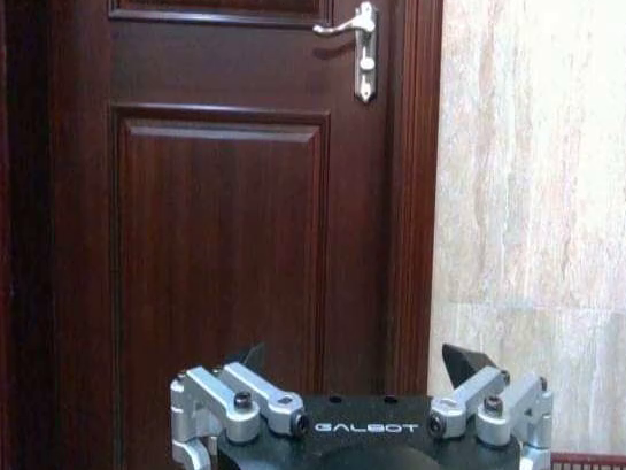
Depth estimate for the spot at x=566, y=238, please. A rough figure will do. Tell me briefly. Answer: 65cm from the camera.
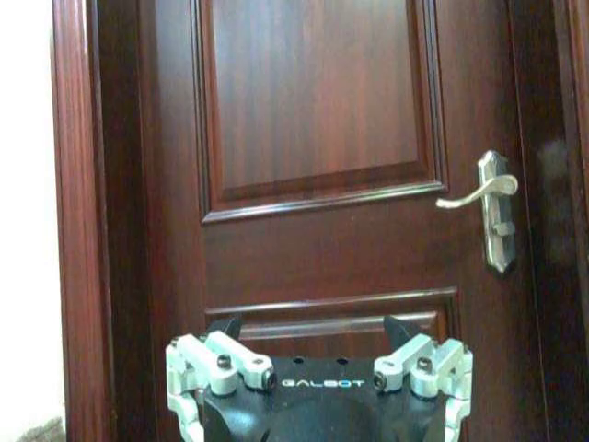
Depth estimate for the spot at x=91, y=364, please. A rough figure will do. Tell me briefly. Answer: 47cm from the camera.
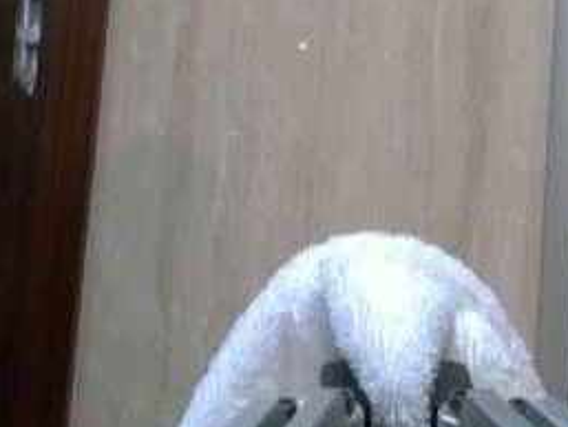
Depth estimate for the spot at x=3, y=235, please. A rough figure will do. Tell me briefly. Answer: 92cm from the camera.
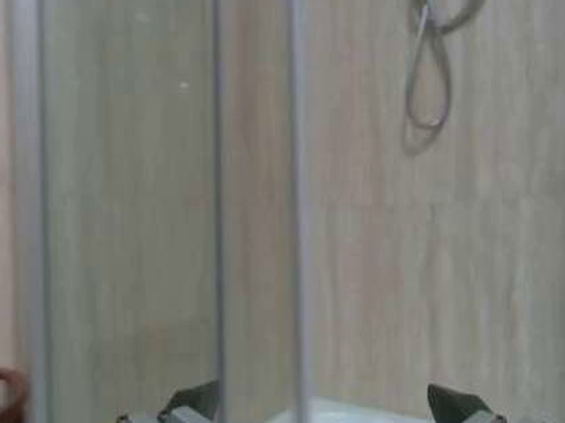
Depth estimate for the spot at x=420, y=345, please. A rough figure will do. Tell me briefly. Answer: 120cm from the camera.
